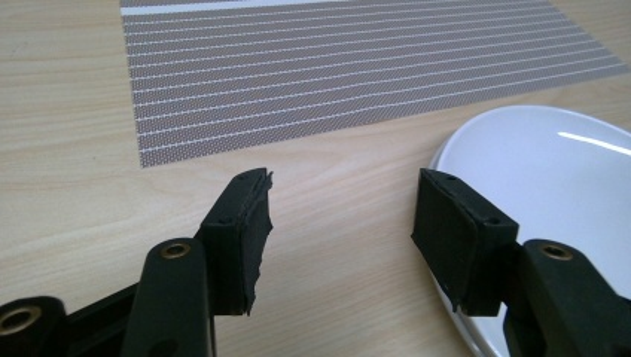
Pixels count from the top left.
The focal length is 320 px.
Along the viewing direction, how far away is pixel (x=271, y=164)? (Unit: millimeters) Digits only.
203

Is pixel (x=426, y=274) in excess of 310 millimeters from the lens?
No

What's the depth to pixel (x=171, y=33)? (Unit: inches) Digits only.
10.0

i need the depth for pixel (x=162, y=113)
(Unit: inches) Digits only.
8.3

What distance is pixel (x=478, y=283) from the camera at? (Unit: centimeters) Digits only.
7.3

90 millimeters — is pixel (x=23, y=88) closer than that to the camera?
No

